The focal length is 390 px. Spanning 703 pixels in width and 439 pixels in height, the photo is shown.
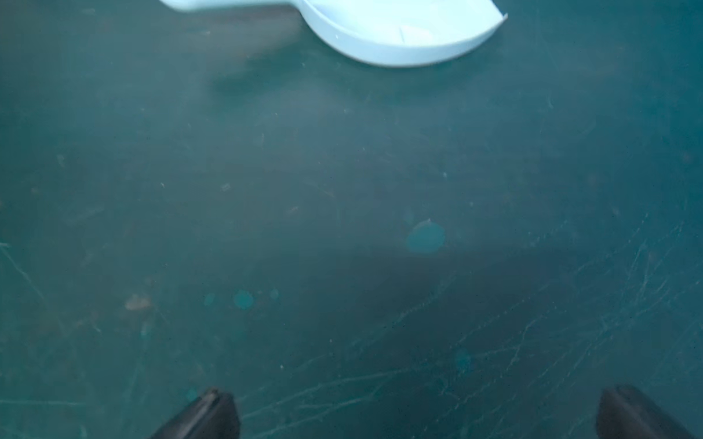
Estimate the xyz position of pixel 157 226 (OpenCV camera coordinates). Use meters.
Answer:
(-0.091, 0.002, 0.205)

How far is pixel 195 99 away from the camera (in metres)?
0.240

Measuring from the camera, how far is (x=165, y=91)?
0.799ft

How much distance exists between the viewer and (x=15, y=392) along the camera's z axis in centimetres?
17.6

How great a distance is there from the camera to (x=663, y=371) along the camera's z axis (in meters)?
0.156

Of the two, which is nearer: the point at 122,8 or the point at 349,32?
the point at 349,32

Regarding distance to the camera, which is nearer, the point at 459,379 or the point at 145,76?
the point at 459,379

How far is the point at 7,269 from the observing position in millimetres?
199

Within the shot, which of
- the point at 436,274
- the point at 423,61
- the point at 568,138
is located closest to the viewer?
the point at 436,274

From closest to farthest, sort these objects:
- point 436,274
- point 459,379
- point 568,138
1. point 459,379
2. point 436,274
3. point 568,138

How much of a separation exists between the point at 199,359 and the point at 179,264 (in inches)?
1.69

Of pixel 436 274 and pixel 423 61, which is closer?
pixel 436 274

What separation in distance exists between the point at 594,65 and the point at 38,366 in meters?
0.330

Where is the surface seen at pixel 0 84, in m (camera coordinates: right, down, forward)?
(-0.195, -0.072, 0.250)

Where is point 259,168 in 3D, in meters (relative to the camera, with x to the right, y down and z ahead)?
(-0.047, -0.026, 0.216)

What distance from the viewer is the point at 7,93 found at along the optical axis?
0.246 meters

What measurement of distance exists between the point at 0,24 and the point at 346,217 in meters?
0.254

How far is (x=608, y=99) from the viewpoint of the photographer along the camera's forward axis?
0.739 ft

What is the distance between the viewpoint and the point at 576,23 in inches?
10.08

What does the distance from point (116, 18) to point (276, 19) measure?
102mm

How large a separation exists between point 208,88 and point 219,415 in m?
0.193

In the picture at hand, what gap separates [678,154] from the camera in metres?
0.205

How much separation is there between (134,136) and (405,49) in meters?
0.158
